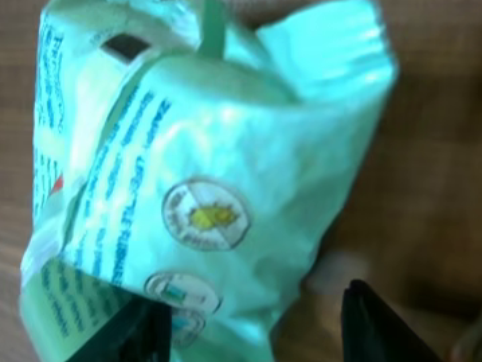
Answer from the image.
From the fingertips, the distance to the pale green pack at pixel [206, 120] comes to 5 centimeters.
